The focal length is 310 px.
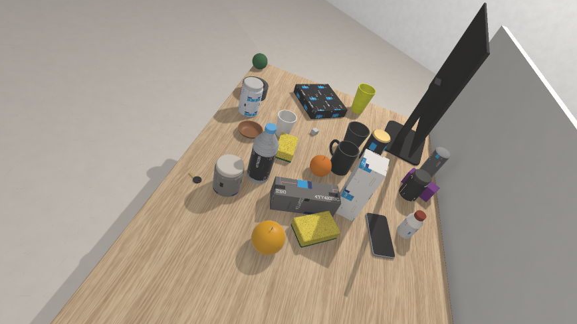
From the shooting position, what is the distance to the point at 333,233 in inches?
32.63

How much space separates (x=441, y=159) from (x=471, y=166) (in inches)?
3.94

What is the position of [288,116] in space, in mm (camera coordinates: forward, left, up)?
(1088, -1, 159)

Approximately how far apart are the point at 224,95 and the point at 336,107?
1.231 metres

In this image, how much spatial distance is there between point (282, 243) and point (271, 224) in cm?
5.3

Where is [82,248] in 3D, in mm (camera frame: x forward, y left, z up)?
(1294, 854, -359)

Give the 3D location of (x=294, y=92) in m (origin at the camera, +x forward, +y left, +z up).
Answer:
(1.303, -0.027, 0.291)

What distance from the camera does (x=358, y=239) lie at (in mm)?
878

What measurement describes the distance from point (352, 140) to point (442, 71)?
1.601 feet

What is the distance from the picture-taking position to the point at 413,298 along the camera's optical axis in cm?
79.5

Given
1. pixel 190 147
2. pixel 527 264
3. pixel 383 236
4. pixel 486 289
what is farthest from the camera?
pixel 190 147

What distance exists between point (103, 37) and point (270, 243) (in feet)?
7.884

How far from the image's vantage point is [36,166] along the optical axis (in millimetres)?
1495

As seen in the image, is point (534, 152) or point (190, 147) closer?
point (534, 152)

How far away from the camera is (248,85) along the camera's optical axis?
1035mm

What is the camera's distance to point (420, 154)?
4.005 ft

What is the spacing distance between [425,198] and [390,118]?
0.448 m

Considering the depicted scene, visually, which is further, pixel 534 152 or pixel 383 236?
pixel 383 236

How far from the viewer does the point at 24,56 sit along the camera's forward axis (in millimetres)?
1998

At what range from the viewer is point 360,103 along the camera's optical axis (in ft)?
4.209

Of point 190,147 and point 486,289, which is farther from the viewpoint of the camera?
point 190,147

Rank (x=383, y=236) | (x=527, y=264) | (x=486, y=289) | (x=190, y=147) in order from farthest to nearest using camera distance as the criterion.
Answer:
(x=190, y=147)
(x=383, y=236)
(x=486, y=289)
(x=527, y=264)

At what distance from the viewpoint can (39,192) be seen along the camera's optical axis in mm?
1413
